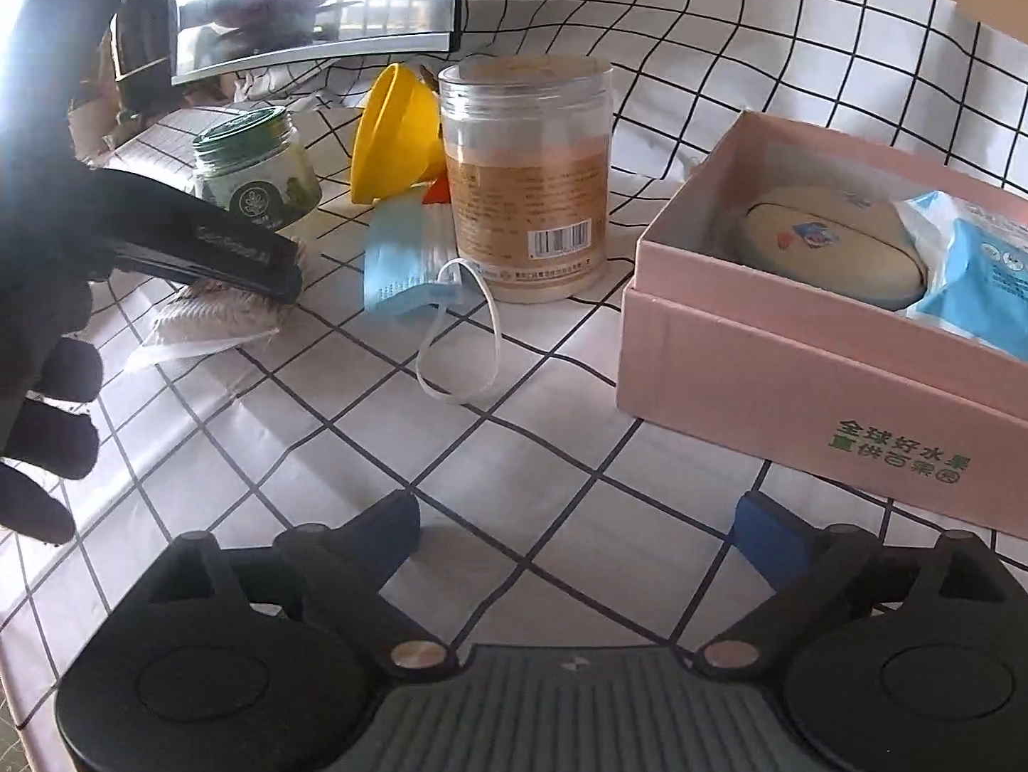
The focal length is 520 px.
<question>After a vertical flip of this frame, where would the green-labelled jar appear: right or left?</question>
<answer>left</answer>
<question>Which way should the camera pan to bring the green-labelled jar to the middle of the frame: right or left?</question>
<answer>left</answer>
